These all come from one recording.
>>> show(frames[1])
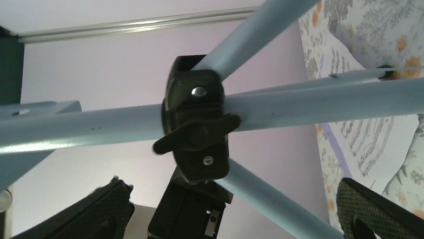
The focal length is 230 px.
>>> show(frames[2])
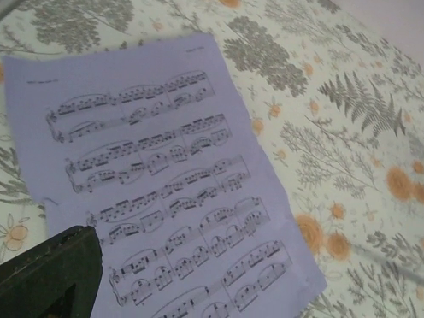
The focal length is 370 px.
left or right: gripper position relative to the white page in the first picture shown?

Left

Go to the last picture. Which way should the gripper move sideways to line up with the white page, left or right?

Left

